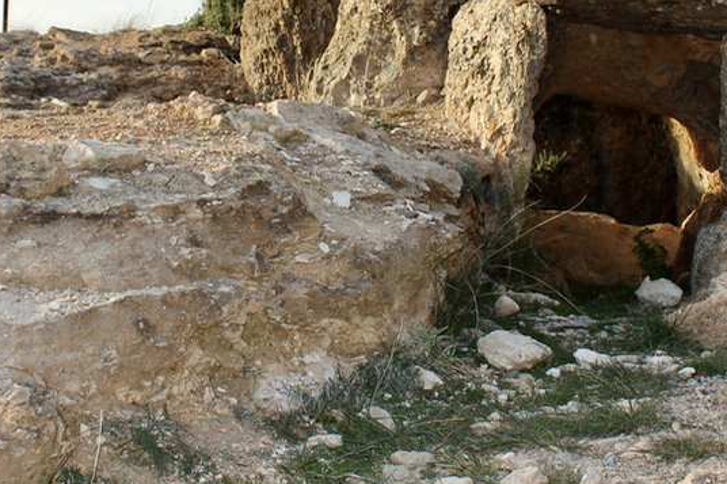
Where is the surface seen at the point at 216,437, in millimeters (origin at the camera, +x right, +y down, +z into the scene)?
(-556, 731, 4031)

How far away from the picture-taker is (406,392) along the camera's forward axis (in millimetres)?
4637

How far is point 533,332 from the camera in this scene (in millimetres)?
5468

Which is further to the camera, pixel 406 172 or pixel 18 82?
pixel 18 82

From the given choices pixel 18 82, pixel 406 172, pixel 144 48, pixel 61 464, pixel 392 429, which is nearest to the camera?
pixel 61 464

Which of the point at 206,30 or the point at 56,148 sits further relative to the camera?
the point at 206,30

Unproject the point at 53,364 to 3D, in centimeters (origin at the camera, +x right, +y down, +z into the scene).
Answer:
(-112, 44, 384)

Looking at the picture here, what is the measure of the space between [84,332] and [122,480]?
1.98ft

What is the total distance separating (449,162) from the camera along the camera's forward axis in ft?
19.4

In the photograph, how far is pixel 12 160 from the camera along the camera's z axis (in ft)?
15.4

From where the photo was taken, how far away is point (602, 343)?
5375 millimetres

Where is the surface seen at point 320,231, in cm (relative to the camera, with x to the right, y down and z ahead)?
(-20, -5, 485)

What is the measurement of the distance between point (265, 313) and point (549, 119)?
5259 mm

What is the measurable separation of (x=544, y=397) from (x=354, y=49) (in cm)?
332

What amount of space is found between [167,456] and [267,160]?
1745mm

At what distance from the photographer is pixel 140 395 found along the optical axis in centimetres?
399

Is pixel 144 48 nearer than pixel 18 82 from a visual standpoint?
No

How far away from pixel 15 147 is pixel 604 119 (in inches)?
232

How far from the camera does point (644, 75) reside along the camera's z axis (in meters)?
7.24

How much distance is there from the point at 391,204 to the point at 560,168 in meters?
4.30

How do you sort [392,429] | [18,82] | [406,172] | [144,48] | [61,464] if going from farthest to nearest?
[144,48]
[18,82]
[406,172]
[392,429]
[61,464]

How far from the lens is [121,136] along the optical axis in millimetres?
5217

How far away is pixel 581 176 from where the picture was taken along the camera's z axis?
934cm
